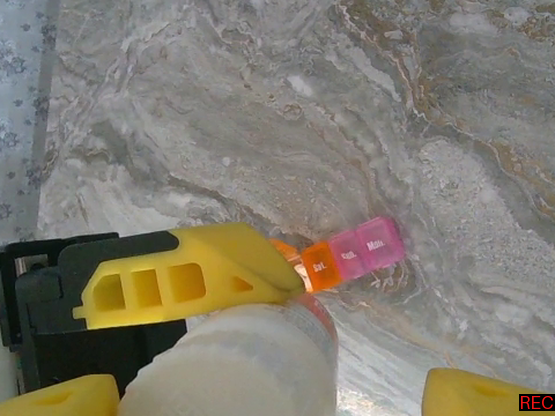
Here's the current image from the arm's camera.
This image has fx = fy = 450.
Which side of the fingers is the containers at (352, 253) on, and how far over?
right 0.074 metres
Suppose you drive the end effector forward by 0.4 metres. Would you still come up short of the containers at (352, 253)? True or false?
false
